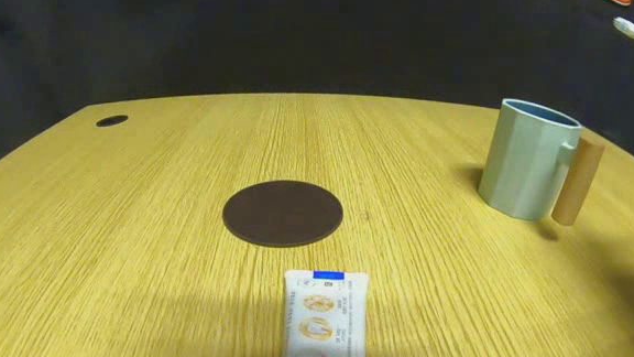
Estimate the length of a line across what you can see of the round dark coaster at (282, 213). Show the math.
Physical span ≈ 9.8 cm
Edges: (222, 213), (342, 213)
Span in the image = 342 - 222 = 120 px
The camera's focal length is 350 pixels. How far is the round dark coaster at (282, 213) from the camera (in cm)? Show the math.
Distance = focal length * physical span / span in the image = 350 * 9.8 / 120 = 28.6 cm
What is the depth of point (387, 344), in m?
0.181
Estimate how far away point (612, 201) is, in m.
0.339
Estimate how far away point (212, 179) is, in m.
0.330
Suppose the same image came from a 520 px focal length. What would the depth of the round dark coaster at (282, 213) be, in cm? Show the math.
Distance = focal length * physical span / span in the image = 520 * 9.8 / 120 = 42.5 cm
